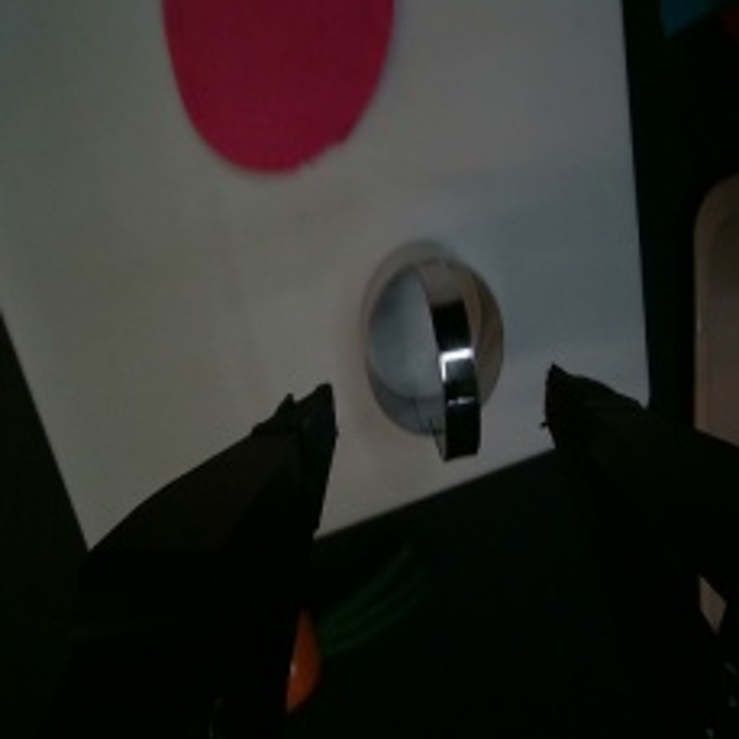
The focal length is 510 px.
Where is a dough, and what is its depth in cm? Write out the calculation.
Location: (279, 46)
Edge pixels: (169, 51), (385, 51)
Apparent size = 385 − 169 = 216 px
Real size ≈ 8.5 cm
Depth = focal length × real size / apparent size = 510 × 8.5 / 216 = 20.1 cm
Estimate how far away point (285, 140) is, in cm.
20.9
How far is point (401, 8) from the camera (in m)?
0.209
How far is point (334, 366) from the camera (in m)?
0.235
